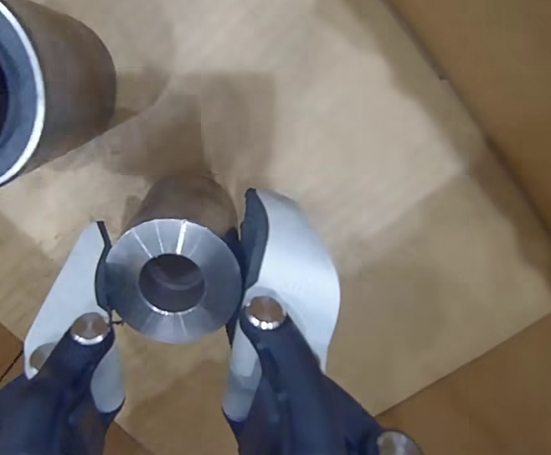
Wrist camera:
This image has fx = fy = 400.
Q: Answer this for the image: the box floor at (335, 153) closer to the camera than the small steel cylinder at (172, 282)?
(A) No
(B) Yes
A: A
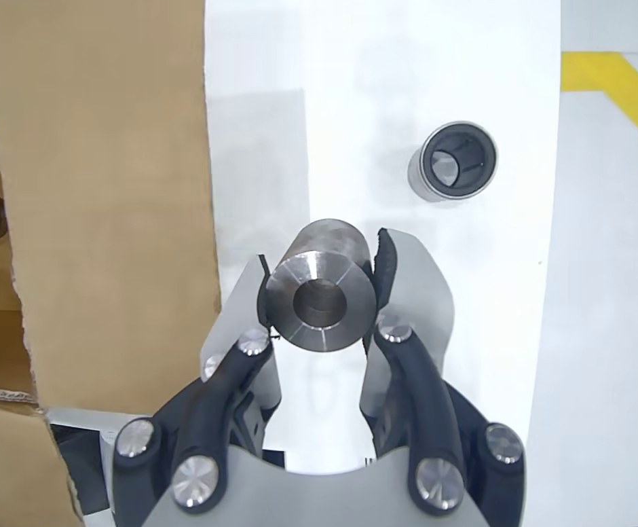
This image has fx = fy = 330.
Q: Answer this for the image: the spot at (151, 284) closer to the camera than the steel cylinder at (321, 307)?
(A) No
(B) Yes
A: A
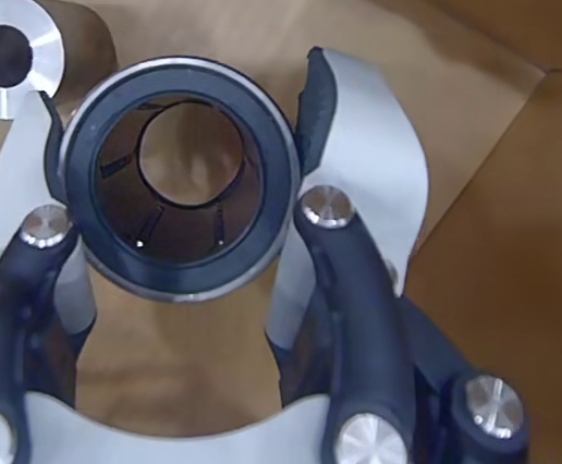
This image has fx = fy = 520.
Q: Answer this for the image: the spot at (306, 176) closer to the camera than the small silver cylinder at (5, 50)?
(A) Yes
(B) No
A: A
